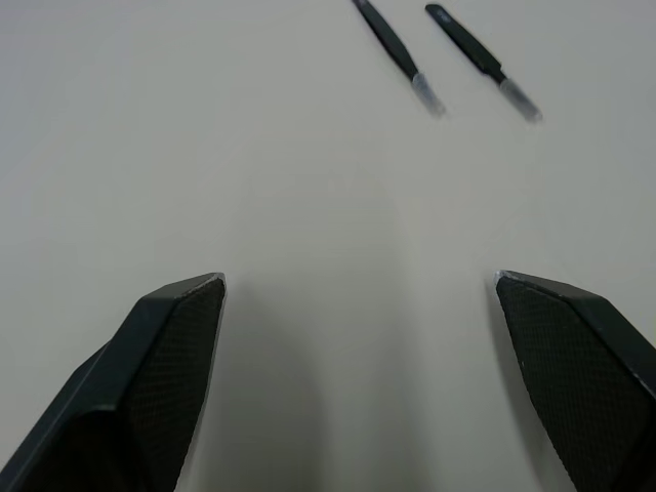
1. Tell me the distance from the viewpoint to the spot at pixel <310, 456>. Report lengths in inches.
3.5 in.
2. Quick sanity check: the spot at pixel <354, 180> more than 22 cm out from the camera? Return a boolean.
False
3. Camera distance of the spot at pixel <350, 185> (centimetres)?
12.3 cm.
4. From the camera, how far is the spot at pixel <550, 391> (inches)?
3.0 in.
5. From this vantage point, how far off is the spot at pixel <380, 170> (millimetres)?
126 mm.
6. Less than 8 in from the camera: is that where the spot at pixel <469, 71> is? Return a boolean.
True
